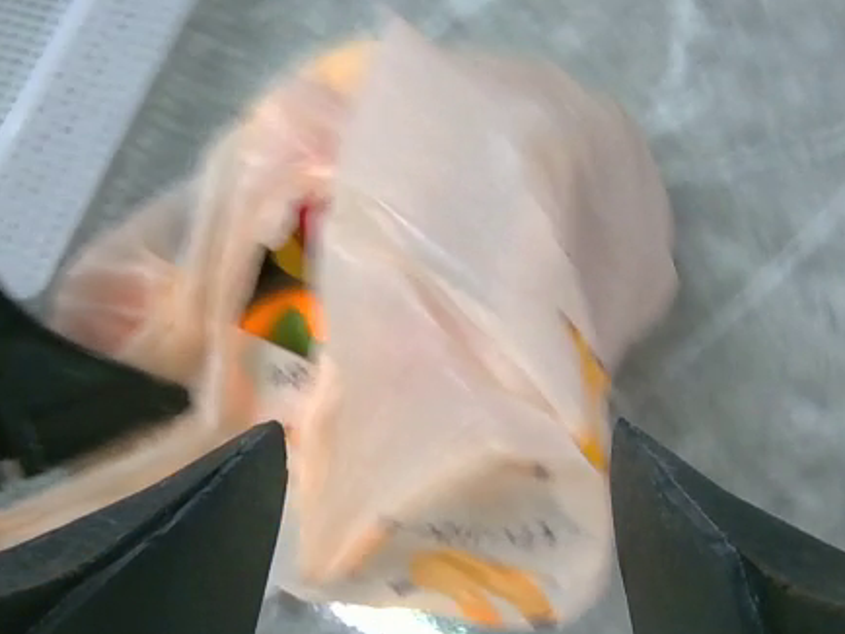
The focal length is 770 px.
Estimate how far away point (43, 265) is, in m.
0.48
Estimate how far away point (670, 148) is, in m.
0.42
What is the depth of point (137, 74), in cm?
50.1
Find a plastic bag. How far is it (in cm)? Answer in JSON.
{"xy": [487, 263], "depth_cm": 23.9}
